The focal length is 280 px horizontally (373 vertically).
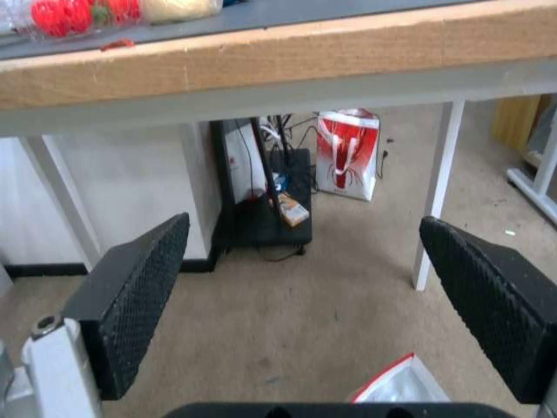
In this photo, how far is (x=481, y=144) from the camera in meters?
1.654

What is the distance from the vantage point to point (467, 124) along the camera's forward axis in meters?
1.869

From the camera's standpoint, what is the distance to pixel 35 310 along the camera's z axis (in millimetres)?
1065

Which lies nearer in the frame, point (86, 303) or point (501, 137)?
point (86, 303)

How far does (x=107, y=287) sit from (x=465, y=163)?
5.948 ft

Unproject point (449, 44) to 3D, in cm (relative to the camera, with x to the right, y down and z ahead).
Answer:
(9.1, -6.7, 14.7)

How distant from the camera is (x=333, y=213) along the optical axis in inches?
51.74

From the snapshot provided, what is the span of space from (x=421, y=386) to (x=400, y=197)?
968mm

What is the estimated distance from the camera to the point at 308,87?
0.184 metres

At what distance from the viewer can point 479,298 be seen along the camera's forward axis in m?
0.087

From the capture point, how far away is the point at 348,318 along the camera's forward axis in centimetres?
90.9

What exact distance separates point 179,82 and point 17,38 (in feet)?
0.712

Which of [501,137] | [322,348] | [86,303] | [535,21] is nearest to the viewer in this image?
[86,303]

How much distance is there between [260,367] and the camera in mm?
824

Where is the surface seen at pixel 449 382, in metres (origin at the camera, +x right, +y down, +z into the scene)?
(0.448, 0.333, 0.731)

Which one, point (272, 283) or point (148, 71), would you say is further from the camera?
point (272, 283)

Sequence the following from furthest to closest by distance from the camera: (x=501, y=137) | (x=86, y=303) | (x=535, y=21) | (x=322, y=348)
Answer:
(x=501, y=137), (x=322, y=348), (x=535, y=21), (x=86, y=303)

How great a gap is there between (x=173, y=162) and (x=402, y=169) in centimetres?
119.5

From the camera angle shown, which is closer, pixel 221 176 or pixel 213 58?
pixel 213 58

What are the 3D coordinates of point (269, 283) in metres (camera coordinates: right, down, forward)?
(-0.033, 0.197, 1.049)

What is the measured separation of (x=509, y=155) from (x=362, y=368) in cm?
140.5

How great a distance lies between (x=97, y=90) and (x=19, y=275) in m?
1.437

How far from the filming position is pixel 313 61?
0.160 metres
